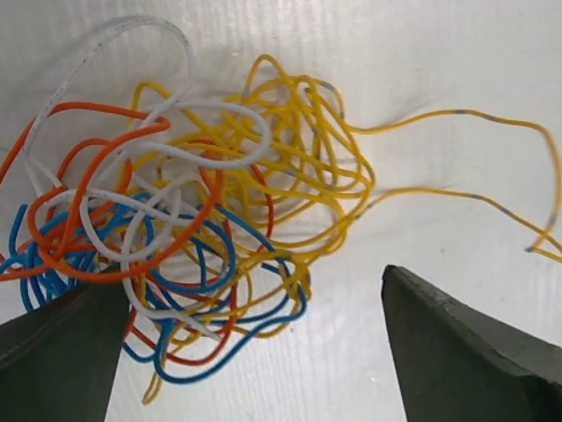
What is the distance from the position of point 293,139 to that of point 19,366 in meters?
0.116

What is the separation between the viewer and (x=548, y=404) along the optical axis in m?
0.065

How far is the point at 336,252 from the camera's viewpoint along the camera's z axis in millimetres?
198

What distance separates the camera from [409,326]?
0.124 meters

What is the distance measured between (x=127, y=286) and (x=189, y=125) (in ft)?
0.180

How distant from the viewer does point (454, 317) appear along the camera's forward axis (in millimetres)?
102

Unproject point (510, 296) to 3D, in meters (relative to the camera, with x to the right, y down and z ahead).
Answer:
(0.101, 0.038, 0.233)

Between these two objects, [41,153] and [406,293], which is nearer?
[406,293]

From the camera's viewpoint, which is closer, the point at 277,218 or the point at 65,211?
the point at 65,211

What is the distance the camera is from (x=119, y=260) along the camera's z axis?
13.0 centimetres

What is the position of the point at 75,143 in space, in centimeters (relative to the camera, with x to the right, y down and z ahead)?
(-6.3, -2.1, 15.7)

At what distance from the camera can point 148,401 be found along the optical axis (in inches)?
7.90

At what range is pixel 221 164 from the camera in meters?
0.154

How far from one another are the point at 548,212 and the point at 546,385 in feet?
0.567

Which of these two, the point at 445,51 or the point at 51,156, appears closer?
the point at 51,156

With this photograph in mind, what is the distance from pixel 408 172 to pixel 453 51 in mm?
44

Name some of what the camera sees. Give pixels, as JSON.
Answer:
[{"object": "cables", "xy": [165, 224]}]

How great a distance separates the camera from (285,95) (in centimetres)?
16.9
